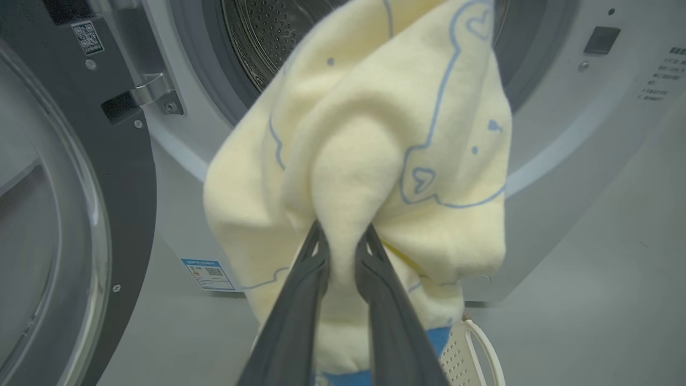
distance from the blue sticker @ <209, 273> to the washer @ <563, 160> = 523 millimetres.
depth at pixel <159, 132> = 273 millimetres.
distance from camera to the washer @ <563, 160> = 274 millimetres.
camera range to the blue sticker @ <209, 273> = 440 millimetres.
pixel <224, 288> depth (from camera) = 479 millimetres.
